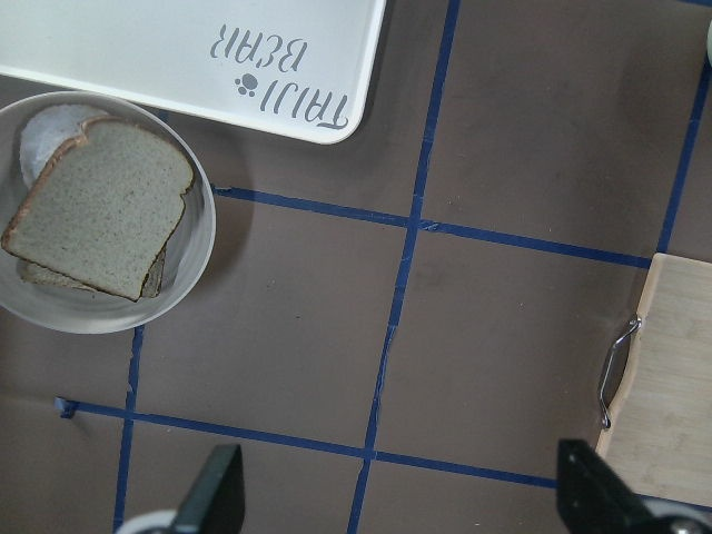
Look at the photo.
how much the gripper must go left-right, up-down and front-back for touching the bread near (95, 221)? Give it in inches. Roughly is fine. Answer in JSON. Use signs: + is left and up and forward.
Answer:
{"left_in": 9, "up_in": 3, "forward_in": 10}
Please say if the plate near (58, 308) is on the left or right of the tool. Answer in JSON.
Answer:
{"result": "left"}
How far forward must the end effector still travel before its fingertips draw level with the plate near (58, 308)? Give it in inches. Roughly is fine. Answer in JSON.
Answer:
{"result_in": 12}
